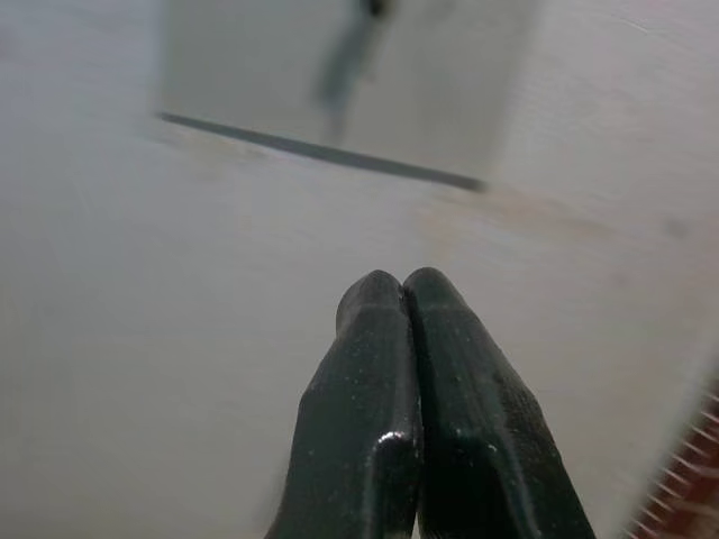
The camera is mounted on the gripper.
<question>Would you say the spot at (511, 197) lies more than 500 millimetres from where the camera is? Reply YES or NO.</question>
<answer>NO</answer>
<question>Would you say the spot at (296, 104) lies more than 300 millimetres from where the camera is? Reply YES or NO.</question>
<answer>YES</answer>
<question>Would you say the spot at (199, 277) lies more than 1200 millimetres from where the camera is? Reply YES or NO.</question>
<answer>NO</answer>
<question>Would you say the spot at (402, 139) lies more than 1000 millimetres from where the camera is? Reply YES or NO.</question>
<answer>NO</answer>
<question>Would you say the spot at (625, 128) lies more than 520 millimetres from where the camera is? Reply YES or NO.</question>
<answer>NO</answer>
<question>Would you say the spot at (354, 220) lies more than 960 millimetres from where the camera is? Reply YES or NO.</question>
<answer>NO</answer>
